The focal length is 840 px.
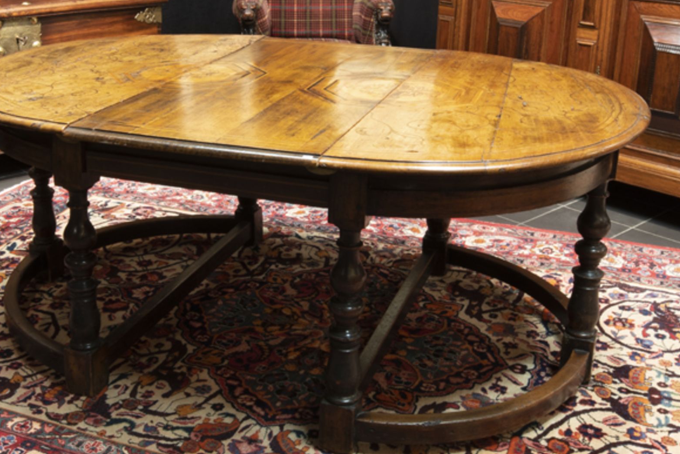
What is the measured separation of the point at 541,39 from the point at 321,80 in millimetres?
1735

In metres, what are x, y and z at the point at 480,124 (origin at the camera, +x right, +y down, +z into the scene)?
(0.35, -0.25, 2.08)

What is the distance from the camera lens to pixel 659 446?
2.16 meters

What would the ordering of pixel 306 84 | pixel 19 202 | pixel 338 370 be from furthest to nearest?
pixel 19 202 → pixel 306 84 → pixel 338 370

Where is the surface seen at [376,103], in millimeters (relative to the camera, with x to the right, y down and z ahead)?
(98, -334, 2265)

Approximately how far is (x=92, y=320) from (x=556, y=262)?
1.77 metres

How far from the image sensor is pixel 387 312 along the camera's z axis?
2.48 m

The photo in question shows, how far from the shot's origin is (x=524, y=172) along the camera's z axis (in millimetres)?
1917

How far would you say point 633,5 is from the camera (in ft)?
11.6

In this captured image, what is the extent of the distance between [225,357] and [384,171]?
100 centimetres

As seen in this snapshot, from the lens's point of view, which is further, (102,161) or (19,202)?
(19,202)

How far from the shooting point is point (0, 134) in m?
2.31

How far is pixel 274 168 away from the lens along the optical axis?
6.32 feet

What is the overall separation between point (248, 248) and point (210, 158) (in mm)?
1334

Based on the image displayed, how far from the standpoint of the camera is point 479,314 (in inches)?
111

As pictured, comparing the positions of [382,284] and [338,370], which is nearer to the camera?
[338,370]

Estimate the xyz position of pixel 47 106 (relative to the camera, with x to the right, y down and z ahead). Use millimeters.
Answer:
(-754, -310, 2136)

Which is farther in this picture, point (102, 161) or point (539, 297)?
point (539, 297)

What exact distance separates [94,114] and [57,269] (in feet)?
3.45

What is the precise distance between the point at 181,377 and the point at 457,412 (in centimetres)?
81

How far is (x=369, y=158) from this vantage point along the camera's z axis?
1797mm

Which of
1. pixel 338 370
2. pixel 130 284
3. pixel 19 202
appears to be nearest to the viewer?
pixel 338 370

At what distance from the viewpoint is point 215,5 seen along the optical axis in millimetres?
5564
